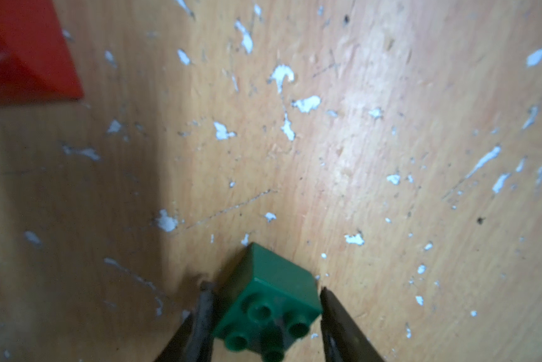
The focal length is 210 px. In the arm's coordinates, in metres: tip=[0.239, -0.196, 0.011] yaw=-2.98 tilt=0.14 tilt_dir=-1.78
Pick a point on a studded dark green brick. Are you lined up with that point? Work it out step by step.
Studded dark green brick: pixel (268, 309)
Spot straight below the gripper: (264, 300)
Offset right in the picture: about 0.001 m
Offset up in the picture: about 0.011 m (measured parallel to the ground, though from here the point appears below the landing spot)
Picture right, in the arm's axes = (cos(yaw), sin(yaw)) = (cos(-2.98), sin(-2.98)) = (-0.987, -0.161)
Picture up, in the arm's axes = (-sin(yaw), cos(yaw)) = (0.161, -0.987)
Move = offset right * picture right + offset up * picture up = 0.001 * (-0.987, -0.161) + 0.011 * (0.161, -0.987) = (0.001, -0.011) m
Target = tip + move = (0.239, -0.196) + (0.001, -0.011) = (0.240, -0.207) m
Distance to move = sqrt(0.001^2 + (-0.011)^2) = 0.011 m
Lined up (within 0.02 m)? 0.011 < 0.02, so yes
